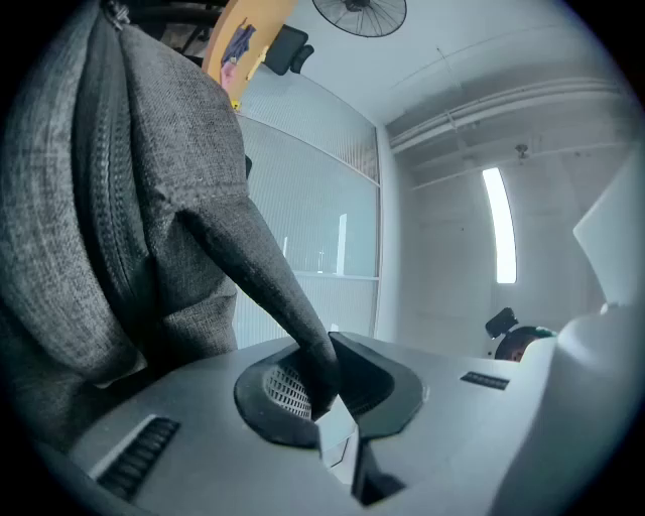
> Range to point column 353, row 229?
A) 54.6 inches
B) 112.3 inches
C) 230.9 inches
A
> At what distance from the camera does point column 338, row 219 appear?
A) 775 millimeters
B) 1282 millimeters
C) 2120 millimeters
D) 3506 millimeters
B
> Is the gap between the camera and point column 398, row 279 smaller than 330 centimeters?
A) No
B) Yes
B
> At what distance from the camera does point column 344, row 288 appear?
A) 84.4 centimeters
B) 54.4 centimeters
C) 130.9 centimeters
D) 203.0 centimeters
C
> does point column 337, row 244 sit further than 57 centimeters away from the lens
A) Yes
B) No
A
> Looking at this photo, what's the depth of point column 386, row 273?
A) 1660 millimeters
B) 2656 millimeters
A
